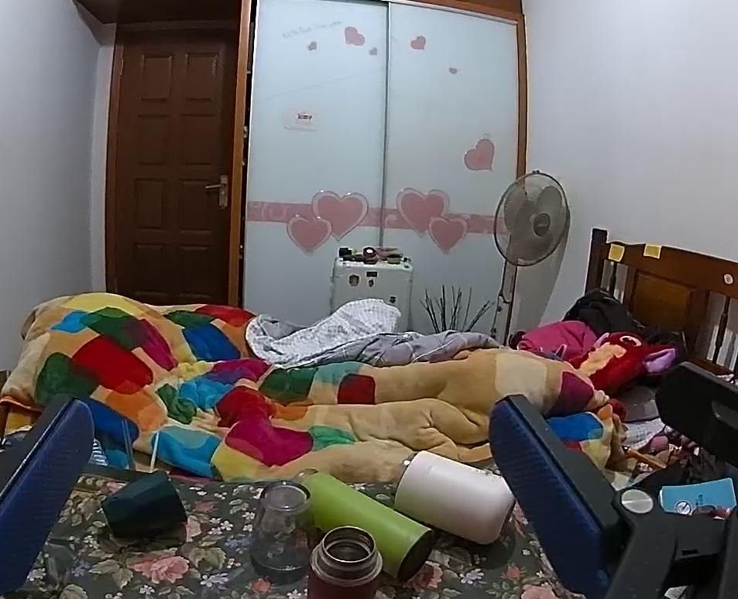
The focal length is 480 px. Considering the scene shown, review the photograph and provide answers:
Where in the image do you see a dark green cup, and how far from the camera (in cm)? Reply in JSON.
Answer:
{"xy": [145, 504], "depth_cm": 45.2}

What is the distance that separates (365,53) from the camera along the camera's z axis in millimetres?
2254

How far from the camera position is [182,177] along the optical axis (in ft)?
9.12

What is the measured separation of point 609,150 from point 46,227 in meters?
2.75

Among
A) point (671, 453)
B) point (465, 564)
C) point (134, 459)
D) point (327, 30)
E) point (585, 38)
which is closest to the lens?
point (465, 564)

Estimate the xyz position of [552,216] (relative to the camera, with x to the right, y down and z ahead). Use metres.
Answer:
(0.853, -0.363, 2.058)

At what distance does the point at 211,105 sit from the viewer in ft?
8.89

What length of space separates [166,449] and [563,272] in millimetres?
1982

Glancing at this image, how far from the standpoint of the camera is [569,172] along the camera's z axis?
2.12 metres

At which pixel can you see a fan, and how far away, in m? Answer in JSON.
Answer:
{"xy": [531, 222], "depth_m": 2.036}

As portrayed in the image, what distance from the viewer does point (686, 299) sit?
1323mm

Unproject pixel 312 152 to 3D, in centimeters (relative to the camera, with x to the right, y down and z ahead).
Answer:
(-27.6, -74.4, 233.1)

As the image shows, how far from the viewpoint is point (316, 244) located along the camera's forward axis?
2.43 m

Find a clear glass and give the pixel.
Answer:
[281,528]

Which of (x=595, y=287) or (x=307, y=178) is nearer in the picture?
(x=595, y=287)

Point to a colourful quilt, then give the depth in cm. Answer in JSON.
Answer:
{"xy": [291, 385], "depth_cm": 107.3}

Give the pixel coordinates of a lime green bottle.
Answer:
[365,520]

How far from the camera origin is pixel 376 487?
62.2 cm

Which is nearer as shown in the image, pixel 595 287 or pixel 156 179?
pixel 595 287

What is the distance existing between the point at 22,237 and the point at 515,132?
264.3 centimetres

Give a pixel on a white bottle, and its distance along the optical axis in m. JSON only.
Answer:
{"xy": [455, 495], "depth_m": 0.511}

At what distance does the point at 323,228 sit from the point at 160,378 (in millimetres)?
1563

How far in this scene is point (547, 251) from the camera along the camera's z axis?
2110 mm
